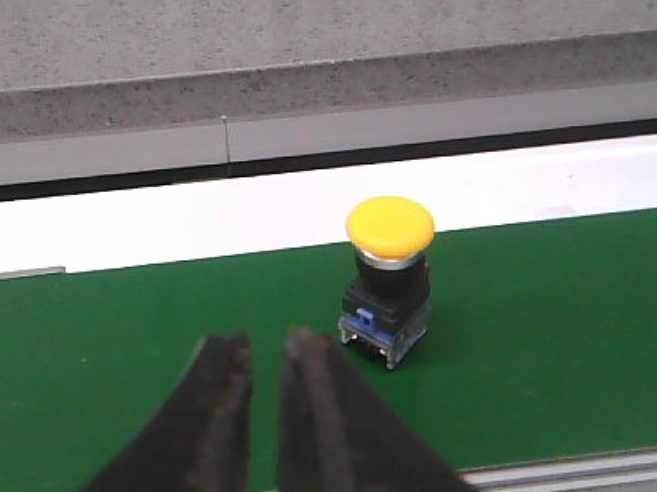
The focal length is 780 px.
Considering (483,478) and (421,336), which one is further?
(421,336)

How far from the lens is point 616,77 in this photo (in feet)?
1.94

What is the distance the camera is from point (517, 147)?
0.63m

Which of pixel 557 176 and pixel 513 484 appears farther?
pixel 557 176

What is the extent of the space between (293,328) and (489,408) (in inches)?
3.90

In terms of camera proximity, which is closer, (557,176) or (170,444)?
(170,444)

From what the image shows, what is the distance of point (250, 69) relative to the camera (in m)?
0.54

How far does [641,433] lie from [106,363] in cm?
24.1

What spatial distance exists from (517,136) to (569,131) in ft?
0.14

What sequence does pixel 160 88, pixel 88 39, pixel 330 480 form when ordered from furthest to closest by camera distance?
1. pixel 88 39
2. pixel 160 88
3. pixel 330 480

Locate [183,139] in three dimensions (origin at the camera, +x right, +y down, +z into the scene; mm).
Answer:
(-109, -80, 580)

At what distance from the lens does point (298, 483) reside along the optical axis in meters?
0.10

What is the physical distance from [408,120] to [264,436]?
316 millimetres

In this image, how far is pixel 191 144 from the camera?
58.5cm

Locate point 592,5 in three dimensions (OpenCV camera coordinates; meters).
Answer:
(0.196, -0.180, 0.597)

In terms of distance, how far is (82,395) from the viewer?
36.2 centimetres

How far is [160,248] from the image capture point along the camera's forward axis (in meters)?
0.54

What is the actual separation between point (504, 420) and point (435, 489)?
0.942 ft

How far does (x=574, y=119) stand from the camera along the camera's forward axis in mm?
624

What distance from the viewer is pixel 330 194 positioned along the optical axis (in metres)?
0.58

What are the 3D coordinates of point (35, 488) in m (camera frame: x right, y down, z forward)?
(-0.122, 0.101, 0.327)

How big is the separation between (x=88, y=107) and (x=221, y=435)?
495mm

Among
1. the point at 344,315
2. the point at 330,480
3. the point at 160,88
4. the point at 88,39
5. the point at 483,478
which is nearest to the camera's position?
the point at 330,480
